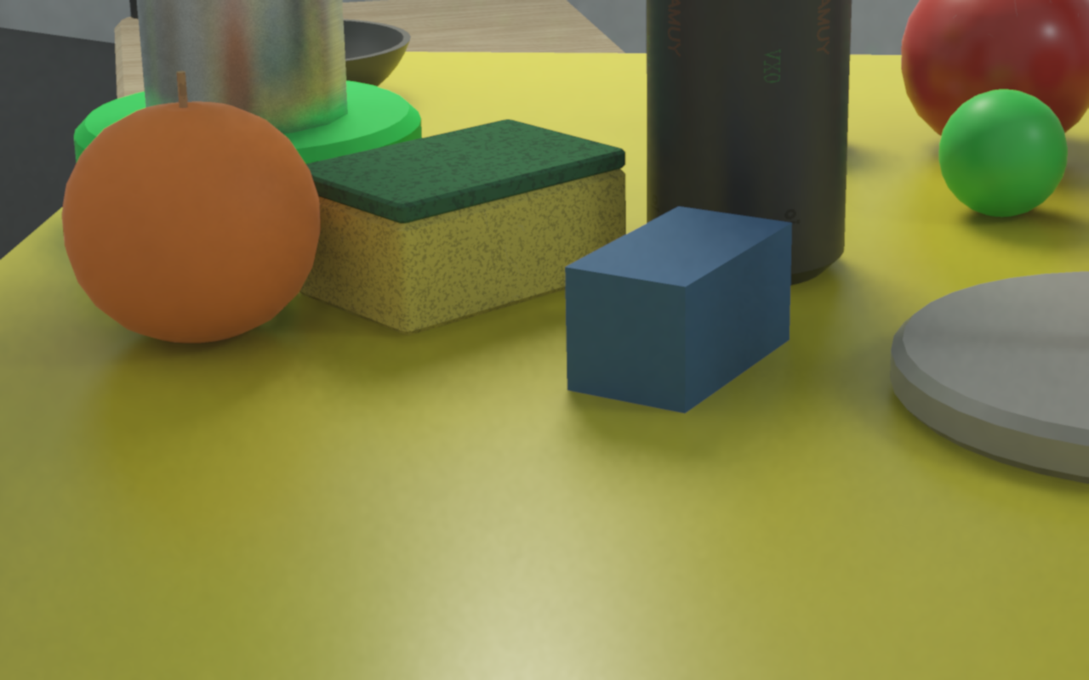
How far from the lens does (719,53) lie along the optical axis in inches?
25.03

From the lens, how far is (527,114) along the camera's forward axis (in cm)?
88.4

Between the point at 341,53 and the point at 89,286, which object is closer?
the point at 89,286

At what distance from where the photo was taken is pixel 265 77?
2.328 feet

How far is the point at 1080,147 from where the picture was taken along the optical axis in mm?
818

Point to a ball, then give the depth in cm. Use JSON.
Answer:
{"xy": [1003, 153], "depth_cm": 70.8}

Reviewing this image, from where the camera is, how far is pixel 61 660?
445 mm

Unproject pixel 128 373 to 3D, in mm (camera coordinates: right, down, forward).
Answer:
(-117, 9, 605)

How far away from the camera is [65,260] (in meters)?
0.706

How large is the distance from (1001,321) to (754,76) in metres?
0.107

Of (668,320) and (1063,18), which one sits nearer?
(668,320)

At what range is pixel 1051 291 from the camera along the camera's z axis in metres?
0.614

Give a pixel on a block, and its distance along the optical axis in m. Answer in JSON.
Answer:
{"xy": [677, 308], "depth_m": 0.560}

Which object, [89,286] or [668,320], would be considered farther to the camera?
[89,286]

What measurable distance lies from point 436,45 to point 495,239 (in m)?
1.292

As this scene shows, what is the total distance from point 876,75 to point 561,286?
32.5cm

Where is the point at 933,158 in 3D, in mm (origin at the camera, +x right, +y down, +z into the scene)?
(146, -68, 807)

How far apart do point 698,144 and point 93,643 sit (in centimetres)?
27.1

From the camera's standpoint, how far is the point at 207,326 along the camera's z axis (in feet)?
1.991
